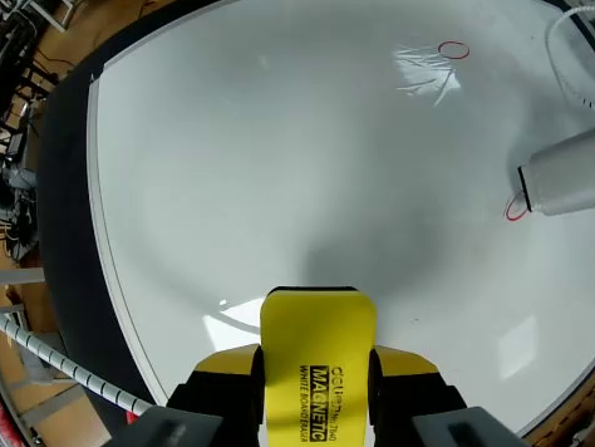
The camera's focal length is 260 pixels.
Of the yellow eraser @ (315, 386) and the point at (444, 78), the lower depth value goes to the yellow eraser @ (315, 386).
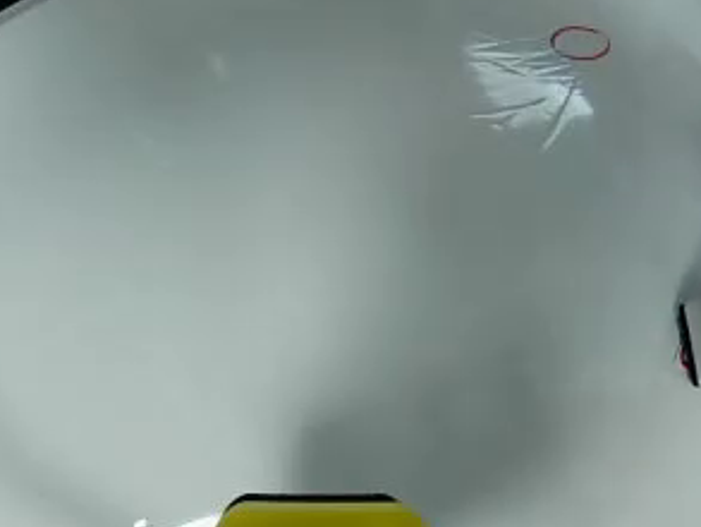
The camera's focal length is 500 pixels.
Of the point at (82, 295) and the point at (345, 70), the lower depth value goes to the point at (82, 295).
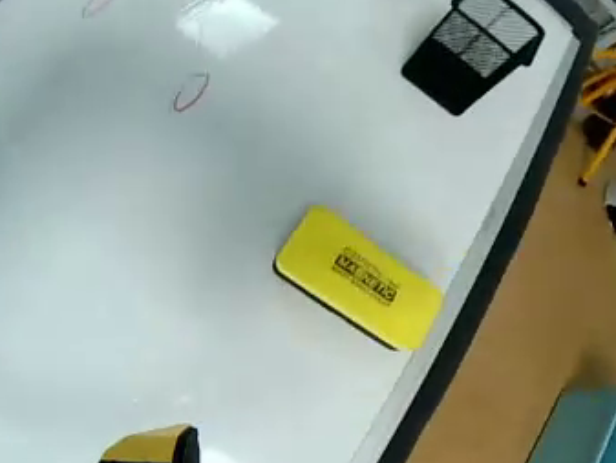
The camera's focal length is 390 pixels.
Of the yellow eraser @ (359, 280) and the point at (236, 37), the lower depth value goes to the yellow eraser @ (359, 280).
